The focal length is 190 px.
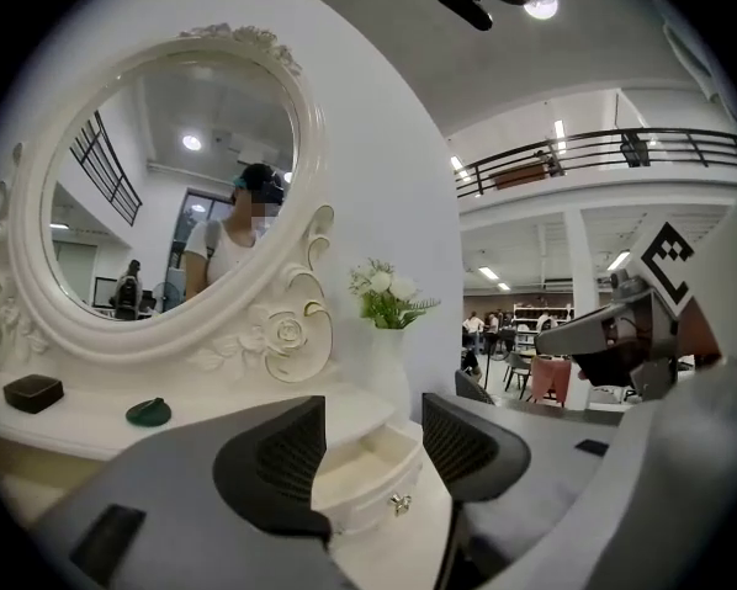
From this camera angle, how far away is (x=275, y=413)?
0.068 metres

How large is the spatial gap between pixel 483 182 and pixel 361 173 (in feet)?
10.663

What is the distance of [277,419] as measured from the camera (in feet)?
0.207

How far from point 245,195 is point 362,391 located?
0.382 metres

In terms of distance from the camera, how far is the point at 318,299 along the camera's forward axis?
312 mm

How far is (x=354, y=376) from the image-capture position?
0.376 meters

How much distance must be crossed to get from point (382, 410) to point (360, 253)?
1.009 ft

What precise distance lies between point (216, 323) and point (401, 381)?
309mm

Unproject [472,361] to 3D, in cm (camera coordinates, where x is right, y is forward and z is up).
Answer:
(142.8, 225.7, -91.2)

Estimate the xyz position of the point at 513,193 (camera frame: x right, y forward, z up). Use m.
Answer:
(1.950, 1.959, 1.394)

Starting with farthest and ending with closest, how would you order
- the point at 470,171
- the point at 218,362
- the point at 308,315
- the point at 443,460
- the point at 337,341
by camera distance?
the point at 470,171 > the point at 337,341 > the point at 308,315 > the point at 218,362 > the point at 443,460

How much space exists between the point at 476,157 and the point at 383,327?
199.09 inches

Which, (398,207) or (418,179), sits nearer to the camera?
(398,207)

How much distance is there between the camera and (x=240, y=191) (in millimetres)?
242

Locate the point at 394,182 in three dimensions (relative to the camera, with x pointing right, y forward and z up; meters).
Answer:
(0.076, 0.500, 0.332)

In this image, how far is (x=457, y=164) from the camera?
363.5cm

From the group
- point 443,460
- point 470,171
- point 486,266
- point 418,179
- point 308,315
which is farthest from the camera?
point 486,266

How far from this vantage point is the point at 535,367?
1846 millimetres

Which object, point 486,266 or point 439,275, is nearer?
point 439,275

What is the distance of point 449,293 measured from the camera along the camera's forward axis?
2.336 feet

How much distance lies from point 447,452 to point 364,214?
43.6 cm

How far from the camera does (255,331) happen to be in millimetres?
242

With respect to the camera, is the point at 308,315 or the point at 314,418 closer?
the point at 314,418
